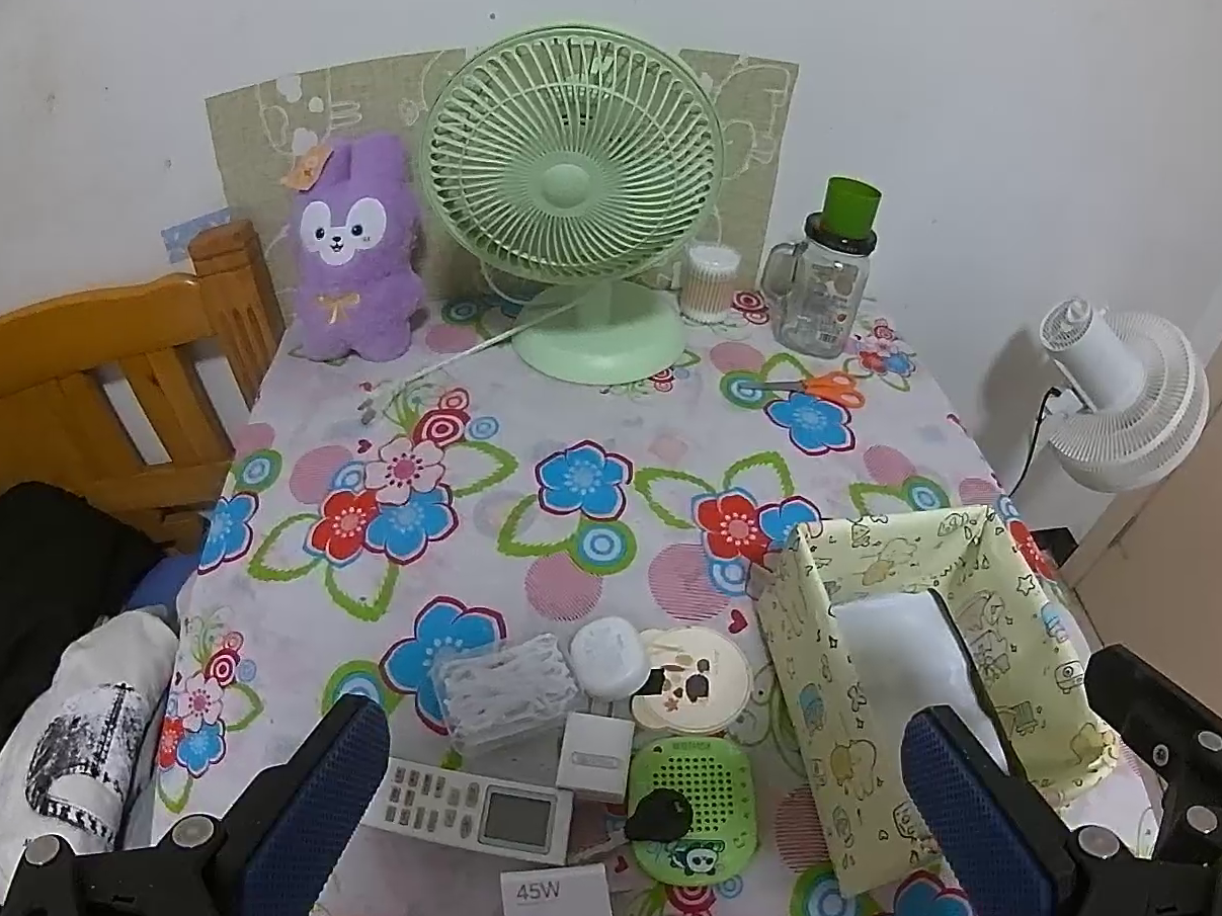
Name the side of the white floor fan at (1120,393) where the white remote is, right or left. Left.
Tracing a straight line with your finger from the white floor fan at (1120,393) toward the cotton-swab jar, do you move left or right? Left.
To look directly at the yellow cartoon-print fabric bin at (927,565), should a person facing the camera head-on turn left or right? Left.
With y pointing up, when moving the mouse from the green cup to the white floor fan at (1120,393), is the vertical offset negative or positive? Negative.
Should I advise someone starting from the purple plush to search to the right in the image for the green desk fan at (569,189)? Yes.
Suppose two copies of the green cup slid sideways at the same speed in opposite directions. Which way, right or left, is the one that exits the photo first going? Right.
